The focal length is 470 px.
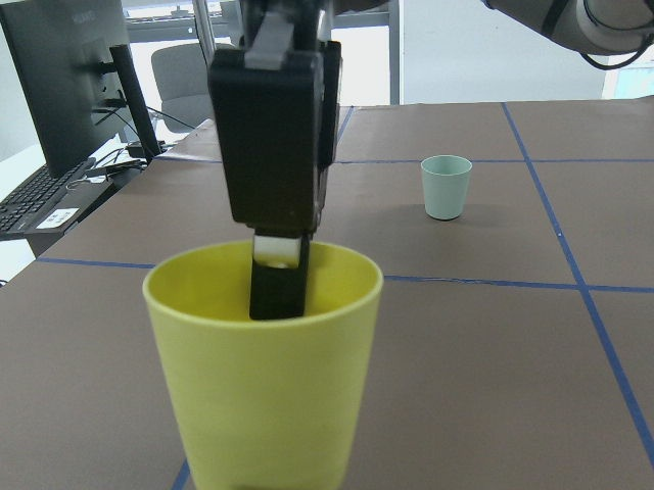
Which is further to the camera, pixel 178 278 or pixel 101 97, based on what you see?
pixel 101 97

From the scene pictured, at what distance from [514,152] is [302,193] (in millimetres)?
948

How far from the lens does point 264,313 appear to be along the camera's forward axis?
165 millimetres

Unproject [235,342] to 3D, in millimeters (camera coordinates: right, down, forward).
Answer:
(-25, 26, 128)

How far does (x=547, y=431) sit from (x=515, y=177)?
555mm

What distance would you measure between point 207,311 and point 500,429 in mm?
362

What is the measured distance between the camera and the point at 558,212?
757mm

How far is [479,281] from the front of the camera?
622mm

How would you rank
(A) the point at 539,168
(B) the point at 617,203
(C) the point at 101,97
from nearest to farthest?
1. (B) the point at 617,203
2. (A) the point at 539,168
3. (C) the point at 101,97

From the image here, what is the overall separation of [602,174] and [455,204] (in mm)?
324

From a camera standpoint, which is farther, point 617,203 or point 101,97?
point 101,97

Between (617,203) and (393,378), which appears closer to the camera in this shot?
(393,378)

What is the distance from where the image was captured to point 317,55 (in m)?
0.110

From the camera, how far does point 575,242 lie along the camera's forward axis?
681 millimetres

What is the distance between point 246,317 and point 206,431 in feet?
0.142

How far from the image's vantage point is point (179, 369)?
14.0 centimetres

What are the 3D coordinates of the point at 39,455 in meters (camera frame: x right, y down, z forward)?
(-0.272, 0.197, 0.445)

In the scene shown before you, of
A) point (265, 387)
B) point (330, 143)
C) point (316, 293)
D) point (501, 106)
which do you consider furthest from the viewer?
point (501, 106)

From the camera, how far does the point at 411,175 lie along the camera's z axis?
0.916 metres

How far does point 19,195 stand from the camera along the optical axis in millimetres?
1099

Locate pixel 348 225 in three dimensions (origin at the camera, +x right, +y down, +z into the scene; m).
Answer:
(0.036, -0.036, 0.770)

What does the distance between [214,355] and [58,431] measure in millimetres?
437

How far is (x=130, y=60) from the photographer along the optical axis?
1.077m
